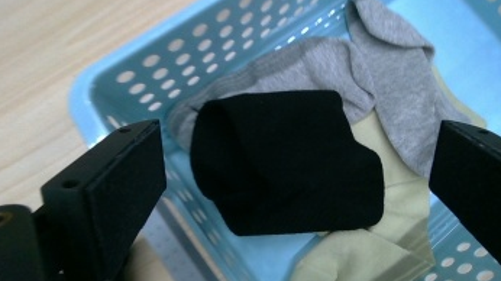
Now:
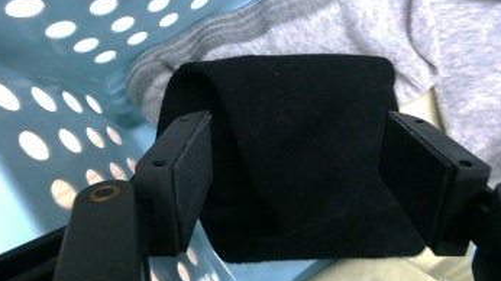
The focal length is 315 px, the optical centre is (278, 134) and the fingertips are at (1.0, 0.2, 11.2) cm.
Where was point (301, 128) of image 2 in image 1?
[279, 134]
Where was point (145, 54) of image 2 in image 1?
[178, 104]
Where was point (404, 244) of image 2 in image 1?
[365, 214]
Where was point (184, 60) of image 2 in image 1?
[205, 102]
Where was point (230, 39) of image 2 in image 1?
[233, 89]
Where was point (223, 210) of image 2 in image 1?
[234, 196]
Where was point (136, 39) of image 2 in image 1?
[174, 94]
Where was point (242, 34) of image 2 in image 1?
[240, 85]
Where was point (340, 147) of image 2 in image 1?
[308, 146]
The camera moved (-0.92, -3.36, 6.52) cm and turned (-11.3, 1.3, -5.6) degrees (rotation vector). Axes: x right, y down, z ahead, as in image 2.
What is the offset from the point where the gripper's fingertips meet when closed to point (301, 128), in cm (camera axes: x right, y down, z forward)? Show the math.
Match in image 1: (279, 134)
Lens distortion: small
Without the rotation = (279, 134) rotated by (11.3, -1.3, 5.6) degrees = (275, 71)
Disparity in y = 71 - 128 = -57 px
Pixels from centre = 71 - 134 = -63 px
Depth = (focal length * move down - pixels from centre * move ahead) / disparity = (315 * (-3.36) - (-63) * 6.52) / (-57) = (-1058.4 - (-410.76)) / (-57) = -647.64 / (-57) = 11.4 cm
Right of the camera = (x - centre x) * depth / focal length = (301 - 278) * 11.4 / 315 = 0.8 cm
Down from the camera = (y - centre y) * depth / focal length = (128 - 134) * 11.4 / 315 = -0.2 cm
From the fingertips = (right, down, depth) - fingertips = (0.8, -0.2, 11.4) - (1.0, 0.2, 11.2) = (-0.2, -0.4, 0.2) cm
Between the fingers? yes
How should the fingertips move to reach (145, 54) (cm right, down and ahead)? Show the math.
Match in image 1: (178, 104)
Lens distortion: small
Without the rotation = (178, 104) rotated by (11.3, -1.3, 5.6) degrees = (172, 28)
Disparity in x = 172 - 145 = 27 px
Pixels from centre = 172 - 278 = -106 px
Depth = (focal length * move right - pixels from centre * move ahead) / disparity = (315 * (-0.92) - (-106) * 6.52) / 27 = (-289.8 - (-691.12)) / 27 = 401.32 / 27 = 14.9 cm
Right of the camera = (x - centre x) * depth / focal length = (145 - 278) * 14.9 / 315 = -6.3 cm
Down from the camera = (y - centre y) * depth / focal length = (54 - 134) * 14.9 / 315 = -3.8 cm
From the fingertips = (right, down, depth) - fingertips = (-6.3, -3.8, 14.9) - (1.0, 0.2, 11.2) = (-7.3, -4.0, 3.7) cm
Between the fingers? no
